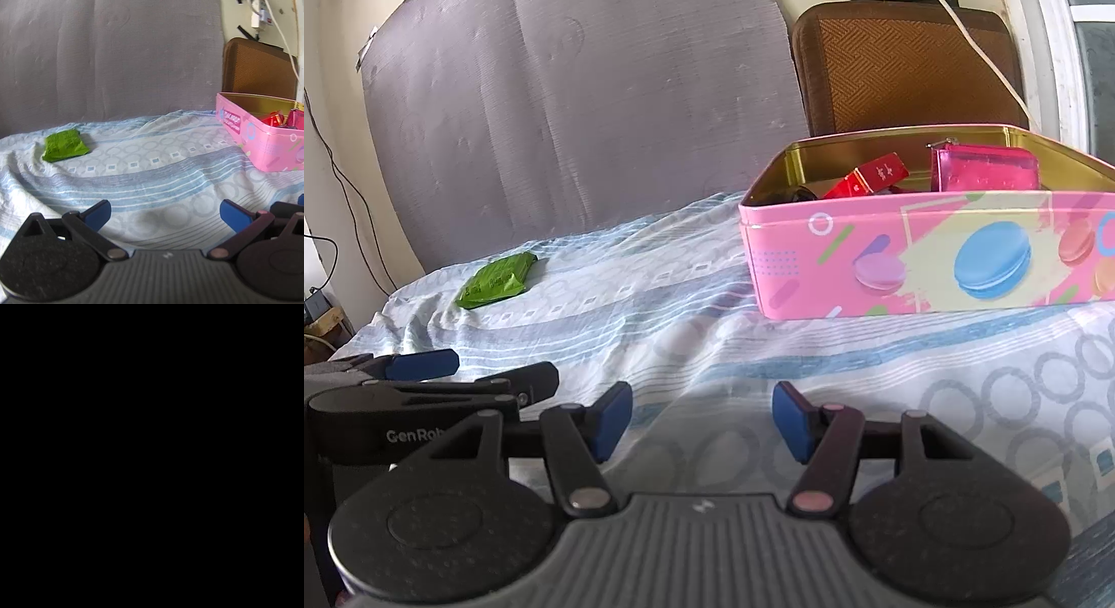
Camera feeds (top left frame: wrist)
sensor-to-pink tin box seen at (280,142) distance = 7.2 inches
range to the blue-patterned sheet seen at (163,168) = 9.1 inches
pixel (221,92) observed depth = 16.8 inches
